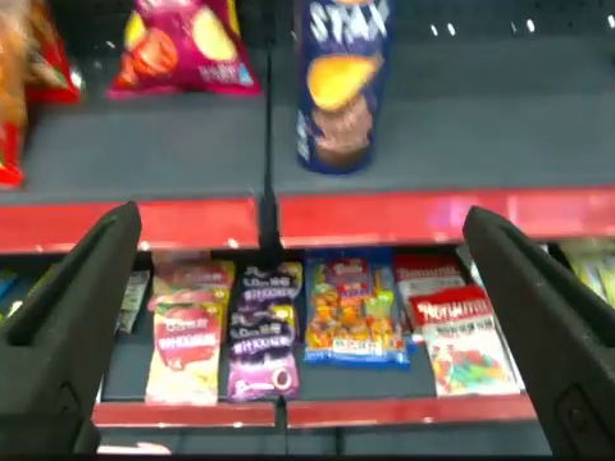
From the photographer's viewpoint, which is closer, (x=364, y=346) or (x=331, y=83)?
(x=331, y=83)

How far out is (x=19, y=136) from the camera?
36.8cm

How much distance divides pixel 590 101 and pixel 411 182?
234 mm

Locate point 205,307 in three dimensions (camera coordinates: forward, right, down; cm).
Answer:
(68.0, -17.0, 13.0)

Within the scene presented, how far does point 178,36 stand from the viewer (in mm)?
412

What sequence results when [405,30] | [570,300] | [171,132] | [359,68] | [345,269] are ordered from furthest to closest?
1. [345,269]
2. [405,30]
3. [171,132]
4. [359,68]
5. [570,300]

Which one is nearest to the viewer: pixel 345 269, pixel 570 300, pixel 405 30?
pixel 570 300

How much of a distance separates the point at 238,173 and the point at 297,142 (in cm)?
5.5

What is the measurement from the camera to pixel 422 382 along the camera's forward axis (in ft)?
2.120

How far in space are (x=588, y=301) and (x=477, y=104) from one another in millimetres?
375

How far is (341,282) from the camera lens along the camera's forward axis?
0.723m

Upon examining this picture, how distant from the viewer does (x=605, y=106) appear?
0.420 meters

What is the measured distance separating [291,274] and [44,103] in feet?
1.508

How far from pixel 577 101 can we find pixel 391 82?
17.8 cm

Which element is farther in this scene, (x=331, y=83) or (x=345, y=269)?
(x=345, y=269)

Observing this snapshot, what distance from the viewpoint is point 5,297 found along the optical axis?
0.735m

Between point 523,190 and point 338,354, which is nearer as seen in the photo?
point 523,190

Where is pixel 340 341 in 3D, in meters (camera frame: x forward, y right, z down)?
(0.653, 0.050, 0.174)

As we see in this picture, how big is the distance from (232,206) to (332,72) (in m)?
0.121

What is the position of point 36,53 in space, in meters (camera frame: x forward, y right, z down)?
(0.423, -0.289, -0.189)

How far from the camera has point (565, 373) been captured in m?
0.088

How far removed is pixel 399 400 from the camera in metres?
0.632

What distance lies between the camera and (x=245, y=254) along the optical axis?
0.790 meters
